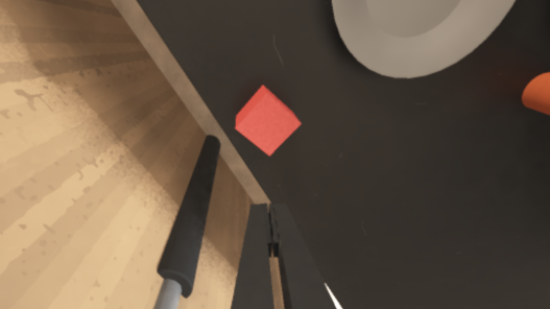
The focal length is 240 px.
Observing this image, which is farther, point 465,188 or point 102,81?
point 102,81

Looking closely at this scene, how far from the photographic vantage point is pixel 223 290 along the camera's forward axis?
558mm

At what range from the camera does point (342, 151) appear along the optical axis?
0.364 meters

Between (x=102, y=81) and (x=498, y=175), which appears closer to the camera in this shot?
(x=498, y=175)

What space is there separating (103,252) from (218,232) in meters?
0.375

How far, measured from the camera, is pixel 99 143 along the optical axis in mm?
407

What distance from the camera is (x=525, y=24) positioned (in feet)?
1.061

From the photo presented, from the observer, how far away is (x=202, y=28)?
0.884ft

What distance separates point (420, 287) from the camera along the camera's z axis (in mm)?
522

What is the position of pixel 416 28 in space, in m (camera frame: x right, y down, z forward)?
(0.162, -0.148, 0.302)

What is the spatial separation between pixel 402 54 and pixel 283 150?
0.185 metres

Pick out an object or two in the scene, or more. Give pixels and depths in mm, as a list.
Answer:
- plate [420, 14]: 296 mm
- block [266, 121]: 272 mm

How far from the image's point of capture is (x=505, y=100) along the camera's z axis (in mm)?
364

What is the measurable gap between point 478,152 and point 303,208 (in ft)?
0.899

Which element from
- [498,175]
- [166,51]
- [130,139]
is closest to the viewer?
[498,175]

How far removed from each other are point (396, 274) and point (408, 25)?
438mm

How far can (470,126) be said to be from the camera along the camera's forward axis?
1.229 feet

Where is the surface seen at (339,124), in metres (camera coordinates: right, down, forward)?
(0.085, -0.041, 0.345)
